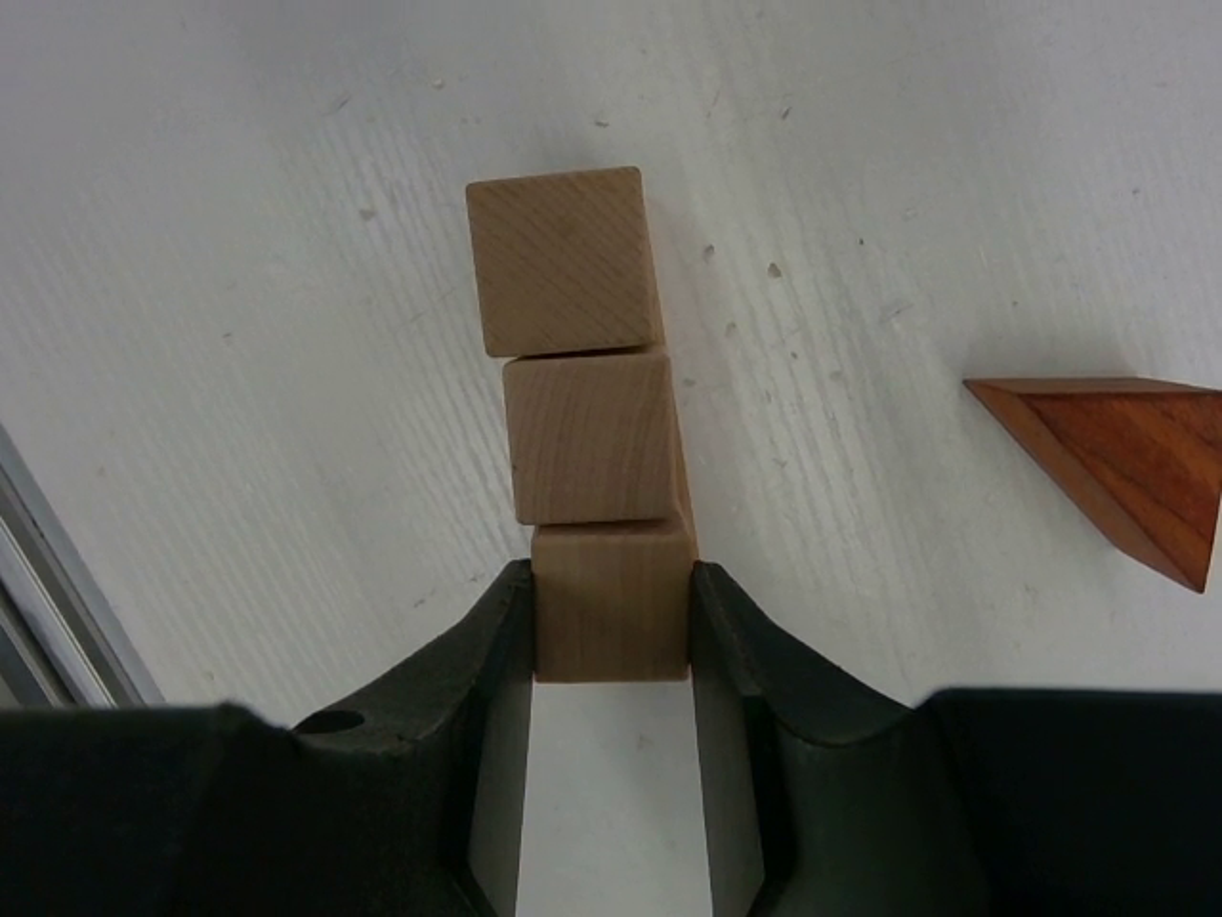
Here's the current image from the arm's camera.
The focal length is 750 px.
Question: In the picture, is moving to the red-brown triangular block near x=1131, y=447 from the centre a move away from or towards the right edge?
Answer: Towards.

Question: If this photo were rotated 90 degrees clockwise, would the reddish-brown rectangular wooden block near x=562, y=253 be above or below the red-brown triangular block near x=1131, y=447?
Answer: Above.

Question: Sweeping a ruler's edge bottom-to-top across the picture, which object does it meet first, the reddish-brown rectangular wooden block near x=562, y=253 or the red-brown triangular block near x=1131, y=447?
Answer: The red-brown triangular block.

